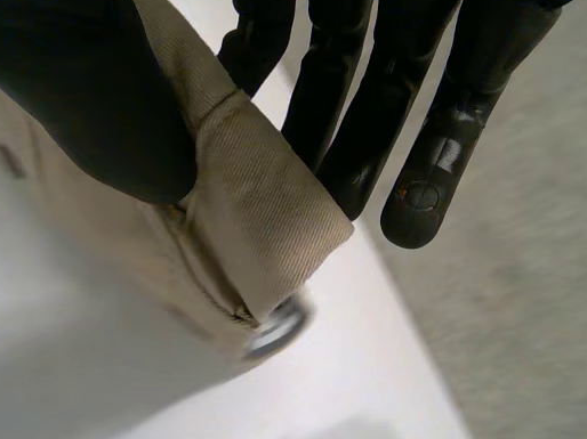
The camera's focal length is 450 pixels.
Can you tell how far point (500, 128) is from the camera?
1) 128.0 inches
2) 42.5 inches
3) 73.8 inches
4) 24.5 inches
4
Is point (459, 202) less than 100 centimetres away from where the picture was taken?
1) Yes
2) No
1
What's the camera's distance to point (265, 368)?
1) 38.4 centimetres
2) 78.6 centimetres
1
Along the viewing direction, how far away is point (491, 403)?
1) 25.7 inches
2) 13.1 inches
1
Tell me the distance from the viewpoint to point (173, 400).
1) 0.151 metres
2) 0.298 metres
2
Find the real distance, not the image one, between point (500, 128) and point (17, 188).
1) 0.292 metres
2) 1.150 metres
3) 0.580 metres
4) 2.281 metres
3
